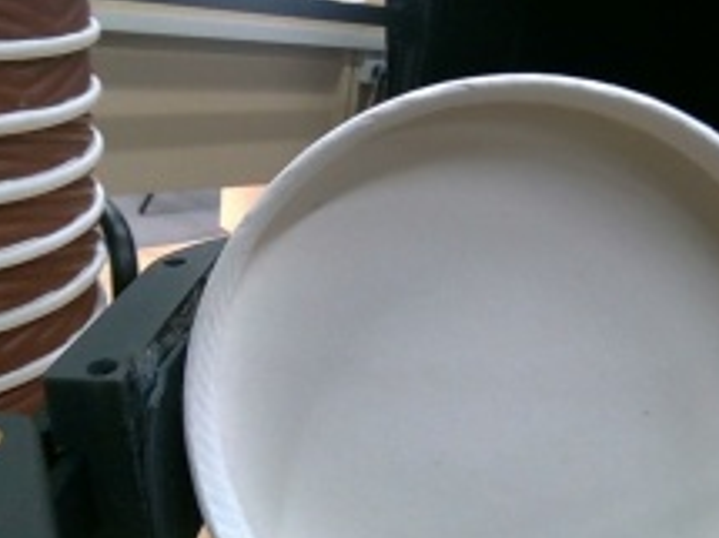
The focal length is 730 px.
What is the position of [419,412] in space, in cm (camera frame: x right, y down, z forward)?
(0.8, 1.8, 8.9)

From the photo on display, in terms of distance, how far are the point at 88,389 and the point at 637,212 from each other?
66 mm

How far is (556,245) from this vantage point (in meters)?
0.09

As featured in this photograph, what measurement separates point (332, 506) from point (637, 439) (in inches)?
1.49

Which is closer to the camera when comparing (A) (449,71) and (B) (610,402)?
(B) (610,402)

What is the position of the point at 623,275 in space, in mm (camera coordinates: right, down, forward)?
(33, 1, 88)

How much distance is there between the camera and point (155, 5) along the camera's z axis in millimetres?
1539

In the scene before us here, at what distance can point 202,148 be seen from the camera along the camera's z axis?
176.5 cm

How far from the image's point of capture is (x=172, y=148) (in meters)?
1.72

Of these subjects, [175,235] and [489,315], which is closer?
[489,315]

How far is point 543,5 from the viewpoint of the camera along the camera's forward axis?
141.3cm

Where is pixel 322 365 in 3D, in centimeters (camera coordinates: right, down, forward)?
(-0.4, 1.2, 9.0)

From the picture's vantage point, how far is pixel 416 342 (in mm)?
90

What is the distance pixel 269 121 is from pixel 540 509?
183.3 cm

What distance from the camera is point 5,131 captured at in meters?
0.15

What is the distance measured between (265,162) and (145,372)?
72.77 inches

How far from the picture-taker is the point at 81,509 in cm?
7.7

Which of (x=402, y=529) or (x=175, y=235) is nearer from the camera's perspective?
(x=402, y=529)

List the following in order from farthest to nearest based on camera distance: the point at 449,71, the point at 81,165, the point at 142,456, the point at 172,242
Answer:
the point at 172,242
the point at 449,71
the point at 81,165
the point at 142,456

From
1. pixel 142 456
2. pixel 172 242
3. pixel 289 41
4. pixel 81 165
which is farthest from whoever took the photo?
pixel 172 242

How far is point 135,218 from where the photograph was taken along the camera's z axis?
2.50 meters

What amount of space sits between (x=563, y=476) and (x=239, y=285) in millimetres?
45

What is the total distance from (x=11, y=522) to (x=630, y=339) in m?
0.07
